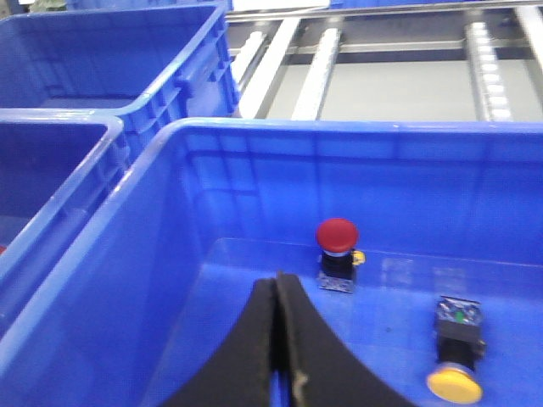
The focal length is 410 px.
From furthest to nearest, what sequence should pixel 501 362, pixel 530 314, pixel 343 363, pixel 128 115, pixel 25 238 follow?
pixel 128 115 > pixel 530 314 > pixel 501 362 > pixel 25 238 > pixel 343 363

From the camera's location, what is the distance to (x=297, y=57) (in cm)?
96.4

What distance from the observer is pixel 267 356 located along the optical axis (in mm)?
77

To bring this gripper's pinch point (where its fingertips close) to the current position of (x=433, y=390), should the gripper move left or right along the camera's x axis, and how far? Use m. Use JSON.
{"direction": "right", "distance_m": 0.121}

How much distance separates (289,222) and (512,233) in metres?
0.207

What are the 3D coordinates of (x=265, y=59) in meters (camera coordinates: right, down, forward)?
(-0.017, -0.259, 0.799)

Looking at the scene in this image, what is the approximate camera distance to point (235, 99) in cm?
68.6

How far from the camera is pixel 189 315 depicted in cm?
41.2

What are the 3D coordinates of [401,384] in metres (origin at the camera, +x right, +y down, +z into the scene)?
(0.103, 0.154, 0.340)

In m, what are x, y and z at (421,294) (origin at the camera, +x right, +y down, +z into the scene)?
(0.138, 0.094, 0.395)

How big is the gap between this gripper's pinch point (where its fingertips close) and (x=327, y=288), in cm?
30.3

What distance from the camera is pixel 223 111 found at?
2.132 feet

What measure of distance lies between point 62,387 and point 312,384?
0.256m

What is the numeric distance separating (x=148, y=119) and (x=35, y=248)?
0.630 feet

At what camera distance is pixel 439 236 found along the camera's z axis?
40.0cm

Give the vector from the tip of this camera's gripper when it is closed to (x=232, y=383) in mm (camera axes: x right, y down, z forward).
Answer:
(-8, -1, -49)

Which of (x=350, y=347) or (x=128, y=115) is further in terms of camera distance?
(x=128, y=115)

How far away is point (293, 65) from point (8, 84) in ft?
1.802

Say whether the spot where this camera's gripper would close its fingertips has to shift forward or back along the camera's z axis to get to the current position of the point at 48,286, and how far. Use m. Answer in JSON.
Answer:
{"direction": "forward", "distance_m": 0.140}

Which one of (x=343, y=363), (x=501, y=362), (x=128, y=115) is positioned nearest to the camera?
(x=343, y=363)

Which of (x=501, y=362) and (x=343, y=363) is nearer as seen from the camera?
(x=343, y=363)

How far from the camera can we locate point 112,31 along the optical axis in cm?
69.1

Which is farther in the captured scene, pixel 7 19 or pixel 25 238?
pixel 7 19

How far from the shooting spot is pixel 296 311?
9.2 centimetres

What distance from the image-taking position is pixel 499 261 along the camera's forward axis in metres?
0.404

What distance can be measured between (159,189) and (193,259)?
4.11 inches

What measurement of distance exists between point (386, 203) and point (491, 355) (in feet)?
0.496
